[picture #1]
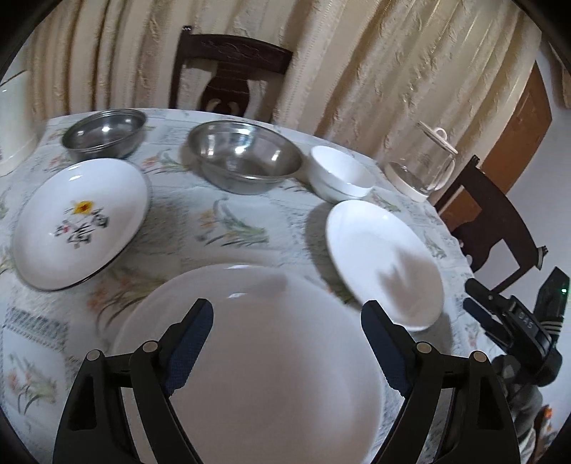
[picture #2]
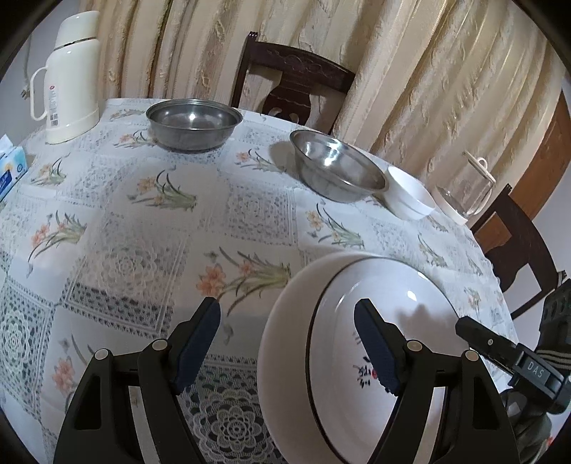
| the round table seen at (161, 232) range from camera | 18 cm |
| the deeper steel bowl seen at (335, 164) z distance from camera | 35 cm |
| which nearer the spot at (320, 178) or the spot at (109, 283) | The spot at (109, 283) |
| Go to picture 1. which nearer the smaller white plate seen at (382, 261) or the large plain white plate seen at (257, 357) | The large plain white plate |
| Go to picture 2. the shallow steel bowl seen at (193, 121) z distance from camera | 29 cm |
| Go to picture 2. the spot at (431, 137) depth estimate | 67 cm |
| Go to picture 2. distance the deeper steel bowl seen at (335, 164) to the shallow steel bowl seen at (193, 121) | 25 cm |
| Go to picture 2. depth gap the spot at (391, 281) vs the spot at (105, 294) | 5 cm |
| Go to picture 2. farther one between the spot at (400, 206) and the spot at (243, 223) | The spot at (400, 206) |
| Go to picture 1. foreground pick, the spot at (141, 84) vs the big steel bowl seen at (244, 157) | The big steel bowl seen at (244, 157) |
